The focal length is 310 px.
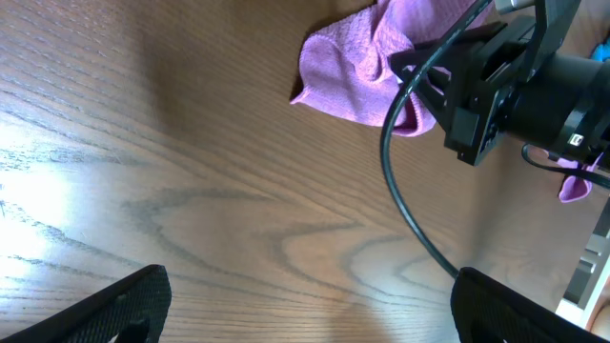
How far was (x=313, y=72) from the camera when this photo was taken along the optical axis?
0.836 ft

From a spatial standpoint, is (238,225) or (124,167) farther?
(238,225)

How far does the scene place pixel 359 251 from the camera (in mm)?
348

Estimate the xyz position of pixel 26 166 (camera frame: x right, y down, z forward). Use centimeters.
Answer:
(-16.2, -0.3, 17.7)

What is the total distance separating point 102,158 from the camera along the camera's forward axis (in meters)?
0.20

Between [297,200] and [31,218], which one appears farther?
[297,200]

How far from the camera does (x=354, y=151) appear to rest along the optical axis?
304mm

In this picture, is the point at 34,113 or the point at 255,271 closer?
the point at 34,113

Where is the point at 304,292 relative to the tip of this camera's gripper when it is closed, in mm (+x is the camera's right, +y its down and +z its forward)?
(-2, 90, 224)

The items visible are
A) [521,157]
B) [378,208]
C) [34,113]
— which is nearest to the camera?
[34,113]

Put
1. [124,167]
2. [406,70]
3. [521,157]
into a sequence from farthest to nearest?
[521,157] → [406,70] → [124,167]

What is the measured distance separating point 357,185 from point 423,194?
113 mm

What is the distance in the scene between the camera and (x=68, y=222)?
0.20 m

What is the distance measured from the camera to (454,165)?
0.40m

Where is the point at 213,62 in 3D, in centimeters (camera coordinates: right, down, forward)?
(-6.5, -7.6, 21.5)

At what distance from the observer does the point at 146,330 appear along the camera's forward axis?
0.09 m

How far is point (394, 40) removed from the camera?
0.26 meters

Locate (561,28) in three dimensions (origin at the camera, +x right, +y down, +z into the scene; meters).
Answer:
(0.146, -0.083, 0.176)

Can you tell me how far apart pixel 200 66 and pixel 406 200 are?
0.27 m

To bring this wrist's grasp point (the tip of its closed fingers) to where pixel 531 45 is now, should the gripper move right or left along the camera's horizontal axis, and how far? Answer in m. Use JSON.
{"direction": "right", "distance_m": 0.125}

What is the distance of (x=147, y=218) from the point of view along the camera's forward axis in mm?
219

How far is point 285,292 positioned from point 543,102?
259 mm

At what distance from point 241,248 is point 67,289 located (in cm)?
12.1

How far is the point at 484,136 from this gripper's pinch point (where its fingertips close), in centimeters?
16.3

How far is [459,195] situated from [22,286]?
457mm

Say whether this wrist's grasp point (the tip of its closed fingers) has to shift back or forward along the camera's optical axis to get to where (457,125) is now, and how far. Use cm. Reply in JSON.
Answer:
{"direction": "forward", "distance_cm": 10.8}

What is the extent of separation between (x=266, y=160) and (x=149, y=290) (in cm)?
17.6
